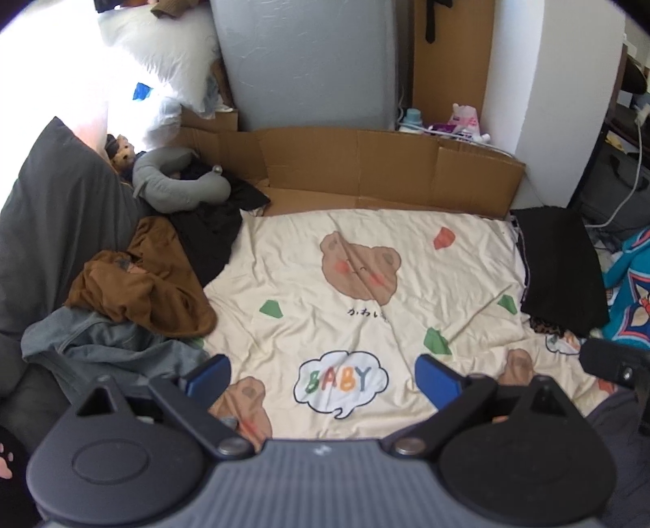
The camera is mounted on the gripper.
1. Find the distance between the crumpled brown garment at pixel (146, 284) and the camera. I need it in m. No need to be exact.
about 0.56 metres
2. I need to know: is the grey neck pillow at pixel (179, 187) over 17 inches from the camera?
yes
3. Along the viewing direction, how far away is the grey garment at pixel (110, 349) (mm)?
about 504 millimetres
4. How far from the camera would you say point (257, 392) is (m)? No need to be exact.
about 0.58 metres
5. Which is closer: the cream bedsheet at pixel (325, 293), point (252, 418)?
point (252, 418)
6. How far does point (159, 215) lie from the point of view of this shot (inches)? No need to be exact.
about 29 inches
